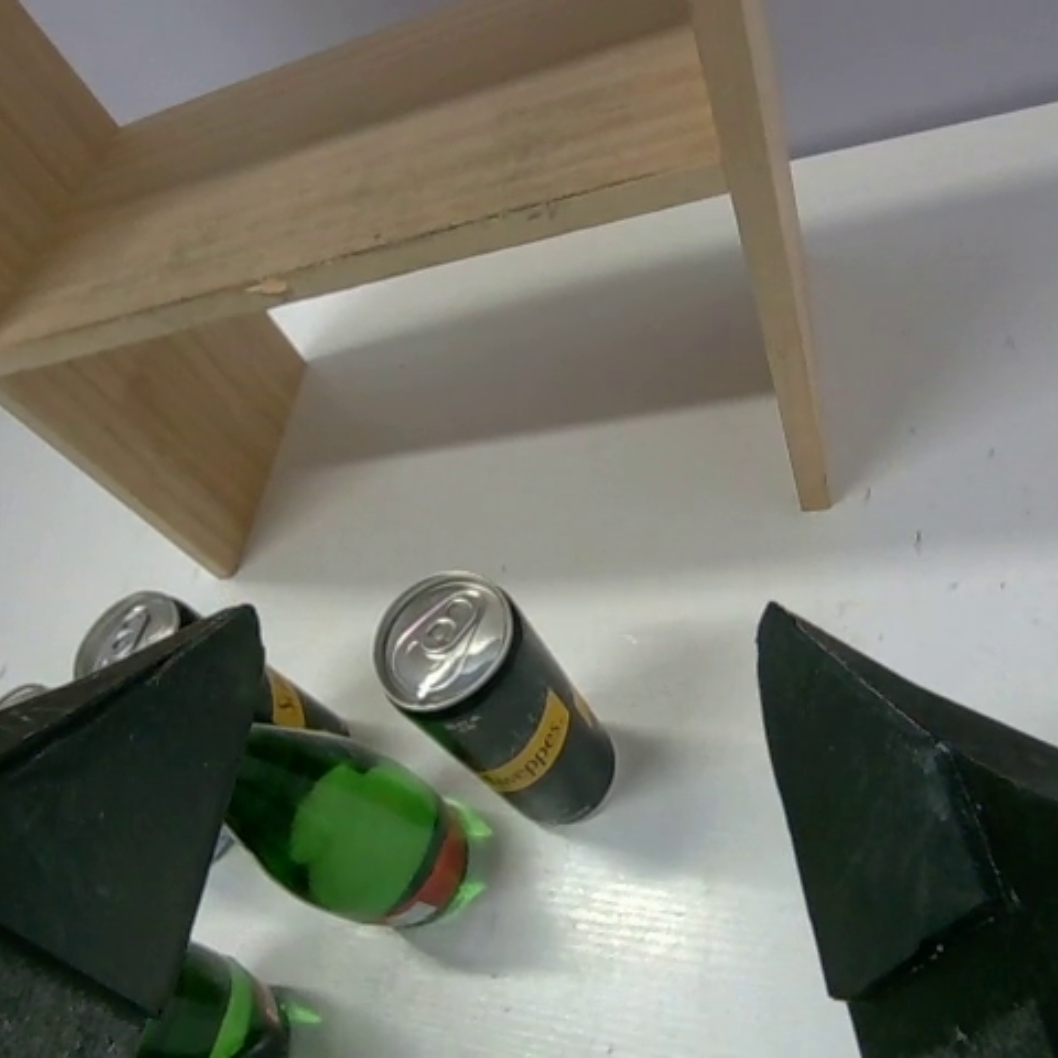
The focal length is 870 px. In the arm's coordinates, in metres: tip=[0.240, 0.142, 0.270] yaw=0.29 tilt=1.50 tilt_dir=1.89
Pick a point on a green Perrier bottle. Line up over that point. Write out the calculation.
Green Perrier bottle: at (349, 832)
Spot straight below the gripper: (775, 927)
Offset right in the image ~ -0.142 m
Offset up in the image ~ 0.027 m
Image right, in the arm's axes = (cos(yaw), sin(yaw)) = (cos(0.29), sin(0.29)) = (0.958, 0.286)
Image up, in the arm's axes = (-sin(yaw), cos(yaw)) = (-0.286, 0.958)
Move = offset right * image right + offset up * image up = -0.142 * (0.958, 0.286) + 0.027 * (-0.286, 0.958) = (-0.144, -0.015) m
Target = tip + move = (0.240, 0.142) + (-0.144, -0.015) = (0.096, 0.127) m
Length of the move = sqrt((-0.144)**2 + (-0.015)**2) = 0.145 m
Lined up before the move (within 0.02 m)? 0.145 >= 0.02, so no
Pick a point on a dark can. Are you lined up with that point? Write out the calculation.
Dark can: at (466, 666)
Spot straight below the gripper: (775, 927)
Offset right in the image ~ -0.071 m
Offset up in the image ~ 0.063 m
Image right, in the arm's axes = (cos(yaw), sin(yaw)) = (cos(0.29), sin(0.29)) = (0.958, 0.286)
Image up, in the arm's axes = (-sin(yaw), cos(yaw)) = (-0.286, 0.958)
Move = offset right * image right + offset up * image up = -0.071 * (0.958, 0.286) + 0.063 * (-0.286, 0.958) = (-0.086, 0.040) m
Target = tip + move = (0.240, 0.142) + (-0.086, 0.040) = (0.154, 0.182) m
Length of the move = sqrt((-0.086)**2 + 0.040**2) = 0.095 m
Lined up (within 0.02 m)? 0.095 >= 0.02, so no
